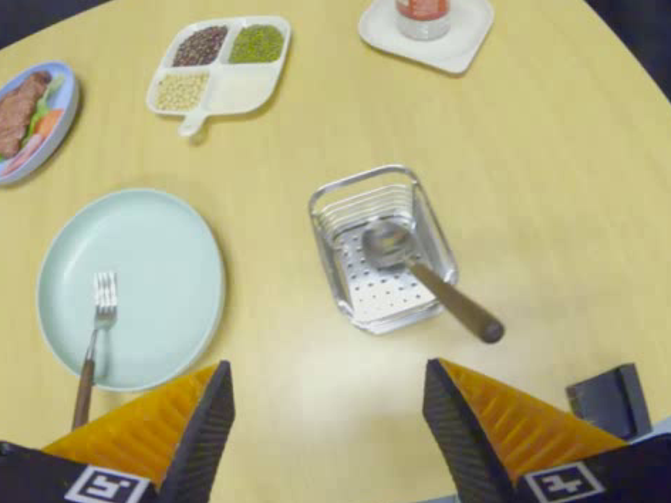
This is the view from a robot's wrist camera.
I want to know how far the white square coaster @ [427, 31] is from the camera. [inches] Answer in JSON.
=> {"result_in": 16.1}
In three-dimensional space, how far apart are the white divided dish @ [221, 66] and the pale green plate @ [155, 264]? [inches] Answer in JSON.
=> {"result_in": 10.1}
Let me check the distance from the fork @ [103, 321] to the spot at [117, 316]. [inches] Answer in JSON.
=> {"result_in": 0.6}
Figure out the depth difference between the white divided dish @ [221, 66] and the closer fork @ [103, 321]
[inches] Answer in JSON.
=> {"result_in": 2.9}
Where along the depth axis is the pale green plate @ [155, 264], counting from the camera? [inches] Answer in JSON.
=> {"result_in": 15.3}
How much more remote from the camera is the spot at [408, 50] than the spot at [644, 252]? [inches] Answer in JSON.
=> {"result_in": 4.1}
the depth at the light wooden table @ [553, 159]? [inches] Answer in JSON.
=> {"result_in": 14.2}
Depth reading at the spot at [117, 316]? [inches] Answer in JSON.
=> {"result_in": 14.9}
